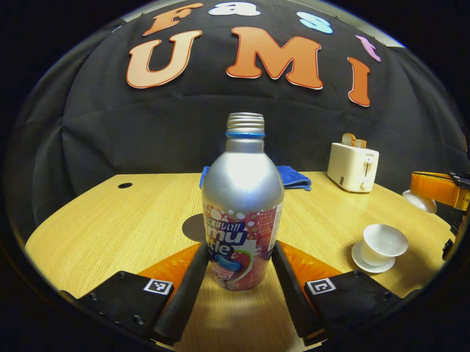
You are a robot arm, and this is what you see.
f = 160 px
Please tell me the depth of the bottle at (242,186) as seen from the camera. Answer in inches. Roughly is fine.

approximately 4 in

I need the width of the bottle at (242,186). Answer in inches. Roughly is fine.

approximately 2 in

